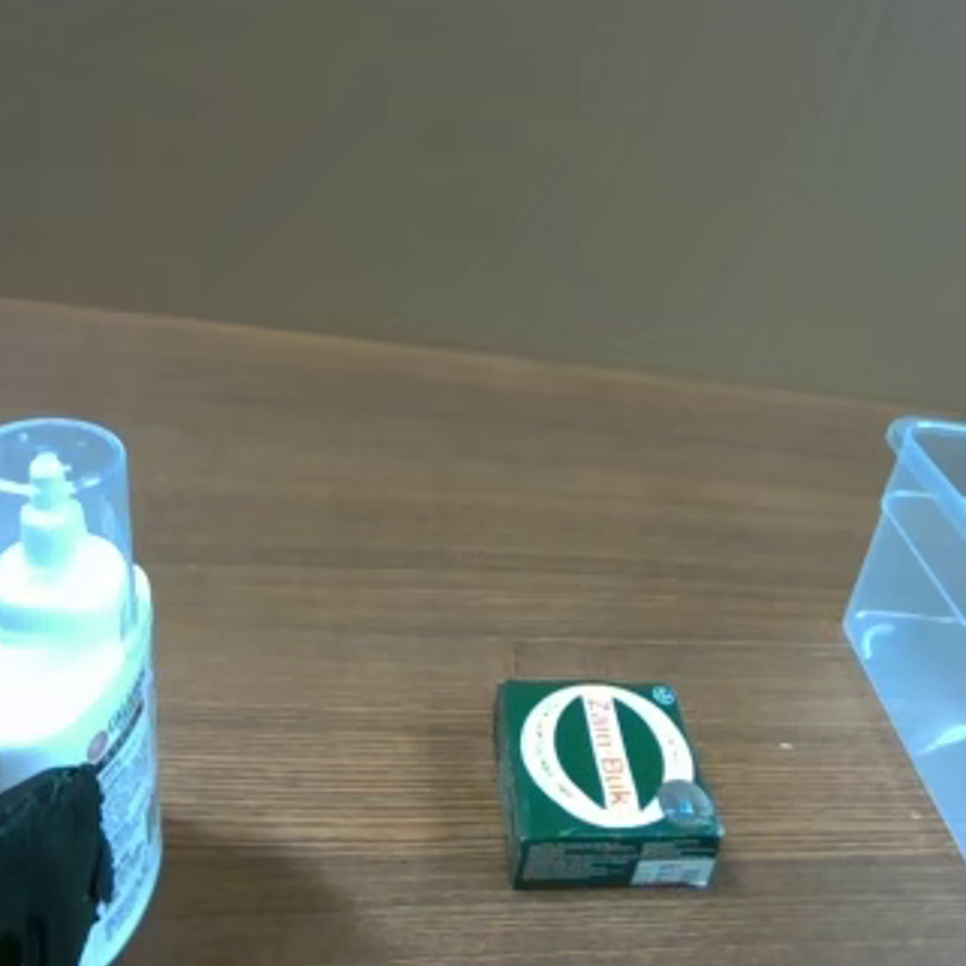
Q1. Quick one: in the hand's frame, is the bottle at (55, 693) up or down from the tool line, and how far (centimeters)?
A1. The TCP, moving up or down in the end effector's frame to center on the bottle at (55, 693), needs to go 5.3 centimeters down.

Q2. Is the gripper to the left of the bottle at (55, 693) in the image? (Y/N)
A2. N

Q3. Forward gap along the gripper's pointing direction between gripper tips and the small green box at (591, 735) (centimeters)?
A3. Something like 17.2 centimeters.

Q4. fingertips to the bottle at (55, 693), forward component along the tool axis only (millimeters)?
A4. That'd be 84 millimeters.

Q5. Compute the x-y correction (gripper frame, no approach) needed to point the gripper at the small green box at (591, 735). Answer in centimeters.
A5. It's 0.2 centimeters to the right and 14.0 centimeters down.

